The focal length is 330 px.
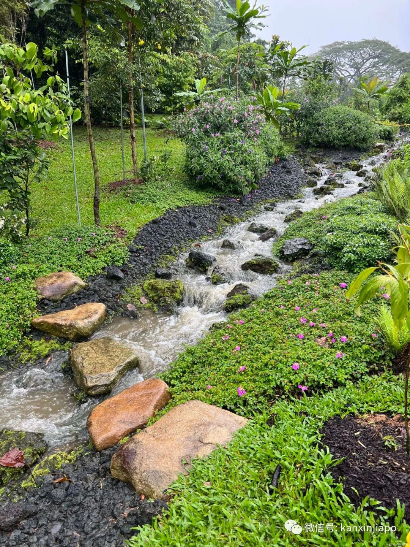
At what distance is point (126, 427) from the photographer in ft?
12.2

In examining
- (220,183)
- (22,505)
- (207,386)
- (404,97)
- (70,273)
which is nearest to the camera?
(22,505)

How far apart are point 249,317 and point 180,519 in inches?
128

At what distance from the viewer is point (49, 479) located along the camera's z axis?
129 inches

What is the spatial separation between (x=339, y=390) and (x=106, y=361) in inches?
124

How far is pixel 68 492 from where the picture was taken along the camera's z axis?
3131 millimetres

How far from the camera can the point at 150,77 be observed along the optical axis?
9906mm

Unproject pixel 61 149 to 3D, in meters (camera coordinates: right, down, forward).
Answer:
(-6.79, -5.84, 15.73)

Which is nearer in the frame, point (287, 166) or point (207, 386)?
point (207, 386)

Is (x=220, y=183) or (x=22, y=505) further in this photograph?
(x=220, y=183)

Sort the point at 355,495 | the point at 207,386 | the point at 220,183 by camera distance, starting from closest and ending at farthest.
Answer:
the point at 355,495 < the point at 207,386 < the point at 220,183

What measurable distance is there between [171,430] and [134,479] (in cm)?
54

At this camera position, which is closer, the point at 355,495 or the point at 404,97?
the point at 355,495

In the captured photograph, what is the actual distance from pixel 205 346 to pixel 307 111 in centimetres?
1856

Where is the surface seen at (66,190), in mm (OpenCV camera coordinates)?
(-4623, -2770, 11062)

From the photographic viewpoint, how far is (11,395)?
4.52 metres

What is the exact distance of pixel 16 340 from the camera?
524cm

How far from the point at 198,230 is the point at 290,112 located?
13.3 meters

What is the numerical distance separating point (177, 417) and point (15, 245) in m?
5.18

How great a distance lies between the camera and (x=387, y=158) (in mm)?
16812

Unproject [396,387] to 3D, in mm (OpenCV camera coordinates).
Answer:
(1937, 1150, 3365)

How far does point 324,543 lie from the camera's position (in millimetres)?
2133

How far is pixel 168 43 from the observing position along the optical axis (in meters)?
11.6
